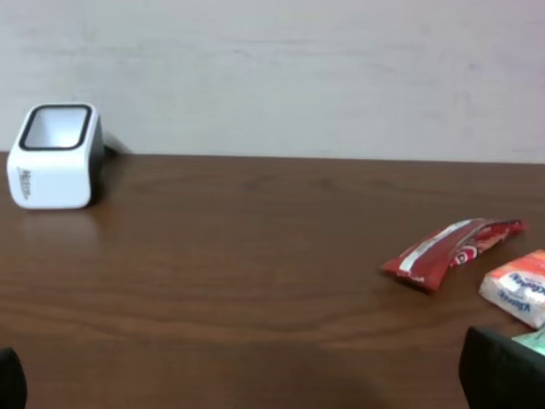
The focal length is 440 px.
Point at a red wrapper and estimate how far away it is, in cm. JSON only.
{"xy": [452, 246], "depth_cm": 38.2}
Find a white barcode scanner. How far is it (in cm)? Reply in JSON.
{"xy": [56, 151], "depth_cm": 46.1}
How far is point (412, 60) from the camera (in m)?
0.534
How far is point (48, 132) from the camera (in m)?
0.490
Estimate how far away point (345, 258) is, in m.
0.413
